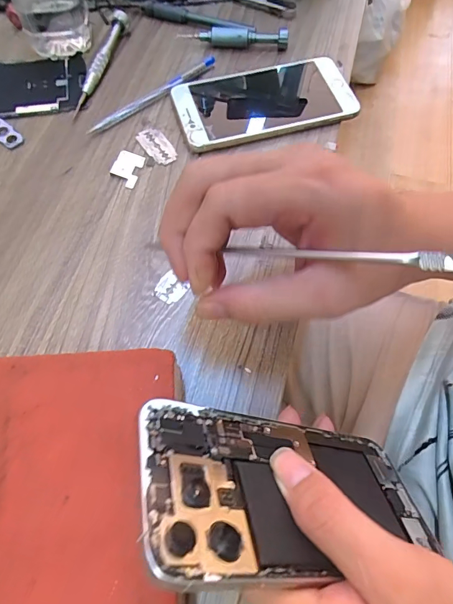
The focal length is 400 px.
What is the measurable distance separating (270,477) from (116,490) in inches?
2.93

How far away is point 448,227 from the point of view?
0.221 metres

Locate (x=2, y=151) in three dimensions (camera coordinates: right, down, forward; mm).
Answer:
(-186, -126, 337)

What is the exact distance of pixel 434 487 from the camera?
30.3 cm

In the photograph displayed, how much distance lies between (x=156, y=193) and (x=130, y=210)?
25 millimetres

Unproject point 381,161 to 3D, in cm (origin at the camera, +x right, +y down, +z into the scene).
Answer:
(51.4, -46.7, 134.5)

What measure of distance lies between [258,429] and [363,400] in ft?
0.761

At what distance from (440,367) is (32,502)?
0.345 metres

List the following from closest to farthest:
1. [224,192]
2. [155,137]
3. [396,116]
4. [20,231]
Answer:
[224,192], [20,231], [155,137], [396,116]

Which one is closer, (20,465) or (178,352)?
(20,465)

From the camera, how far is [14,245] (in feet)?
0.984

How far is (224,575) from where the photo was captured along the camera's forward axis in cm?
14.3

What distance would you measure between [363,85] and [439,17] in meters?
0.493

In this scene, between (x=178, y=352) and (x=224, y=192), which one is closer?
(x=224, y=192)

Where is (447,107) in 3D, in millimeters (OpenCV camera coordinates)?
(770, -679, 1412)

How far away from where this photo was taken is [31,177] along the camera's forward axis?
0.327 meters

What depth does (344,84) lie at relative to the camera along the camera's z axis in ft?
1.194

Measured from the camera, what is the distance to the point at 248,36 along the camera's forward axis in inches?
15.34

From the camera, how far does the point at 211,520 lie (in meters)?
0.157

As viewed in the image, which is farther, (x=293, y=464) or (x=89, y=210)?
(x=89, y=210)

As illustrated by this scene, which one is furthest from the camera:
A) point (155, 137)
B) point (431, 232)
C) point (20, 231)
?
point (155, 137)

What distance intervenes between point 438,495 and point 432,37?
5.880 feet

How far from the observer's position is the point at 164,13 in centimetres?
41.2
